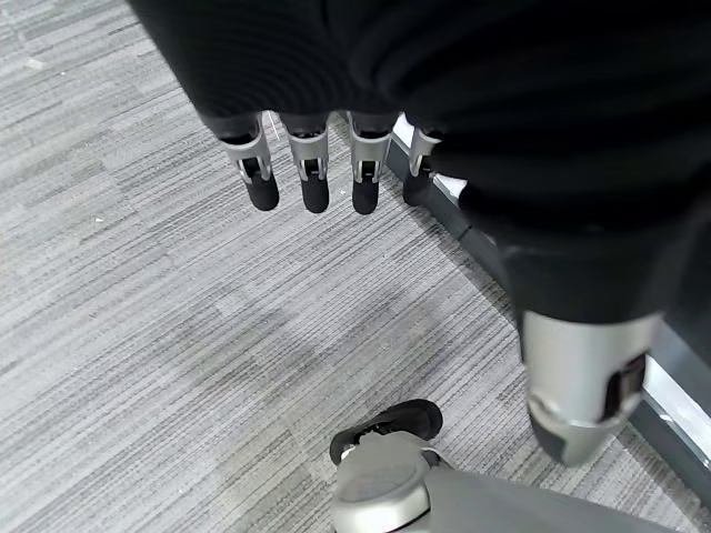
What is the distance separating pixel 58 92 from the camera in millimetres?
774

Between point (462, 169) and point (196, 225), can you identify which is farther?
point (196, 225)

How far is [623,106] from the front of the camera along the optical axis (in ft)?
0.134

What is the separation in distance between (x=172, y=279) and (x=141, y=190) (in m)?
0.214

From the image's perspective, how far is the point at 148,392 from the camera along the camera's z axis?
56.6 cm

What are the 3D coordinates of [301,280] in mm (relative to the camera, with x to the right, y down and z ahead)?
(-116, -11, 652)

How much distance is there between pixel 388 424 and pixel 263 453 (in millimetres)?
203

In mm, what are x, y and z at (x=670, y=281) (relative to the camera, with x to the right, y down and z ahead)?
(57, -1, 64)

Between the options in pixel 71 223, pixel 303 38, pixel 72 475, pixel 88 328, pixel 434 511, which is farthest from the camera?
pixel 71 223

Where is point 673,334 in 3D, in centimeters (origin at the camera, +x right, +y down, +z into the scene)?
(47.1, 7.4, 51.9)

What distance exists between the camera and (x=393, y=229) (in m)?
0.704

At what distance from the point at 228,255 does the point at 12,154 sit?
52.1cm

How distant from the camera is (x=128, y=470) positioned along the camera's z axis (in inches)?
20.70

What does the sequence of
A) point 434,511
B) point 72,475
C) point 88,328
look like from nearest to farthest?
point 434,511 < point 72,475 < point 88,328

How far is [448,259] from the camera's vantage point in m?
0.690

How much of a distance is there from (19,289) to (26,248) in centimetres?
8.3

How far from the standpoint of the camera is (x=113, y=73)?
0.802m

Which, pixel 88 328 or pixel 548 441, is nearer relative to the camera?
pixel 548 441

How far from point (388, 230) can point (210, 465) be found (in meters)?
0.515

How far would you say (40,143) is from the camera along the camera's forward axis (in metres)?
0.723

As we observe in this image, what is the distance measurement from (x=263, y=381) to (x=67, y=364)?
12.74 inches

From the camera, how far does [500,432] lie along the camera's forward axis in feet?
1.924
